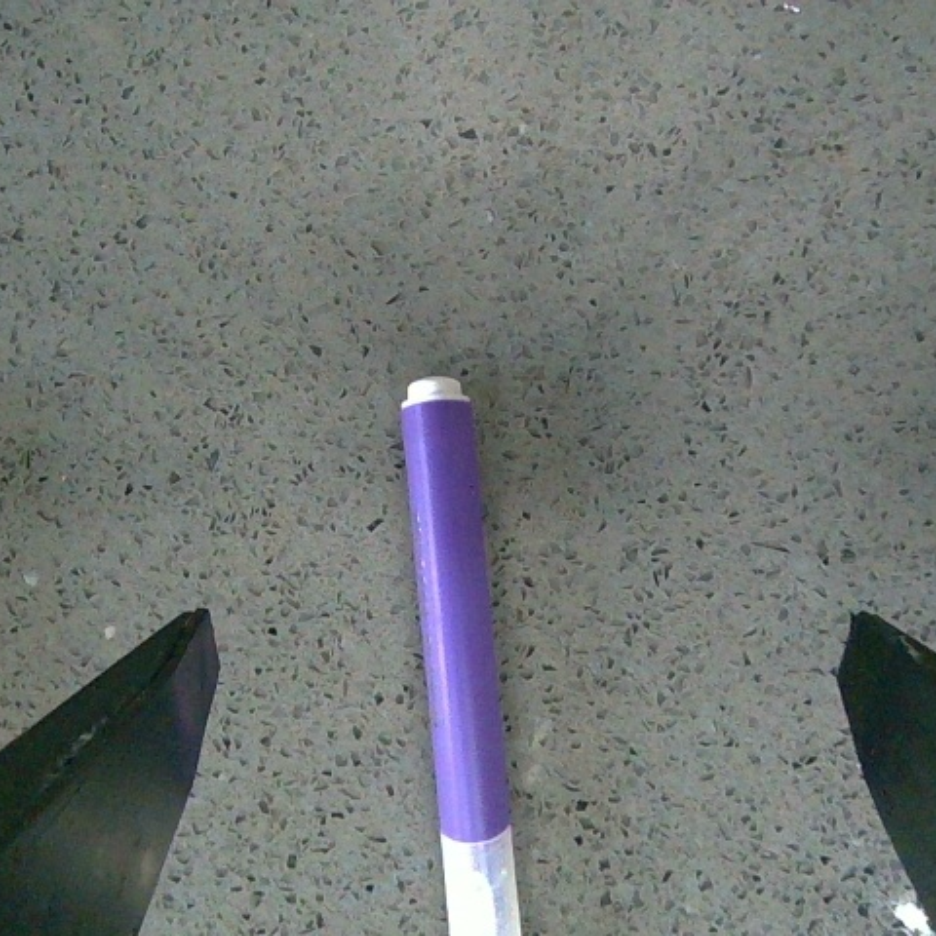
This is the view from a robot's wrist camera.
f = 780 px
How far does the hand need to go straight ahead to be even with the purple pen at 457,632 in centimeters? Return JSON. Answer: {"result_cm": 4.7}
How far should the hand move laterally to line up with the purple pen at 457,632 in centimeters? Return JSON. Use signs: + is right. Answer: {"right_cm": -0.8}
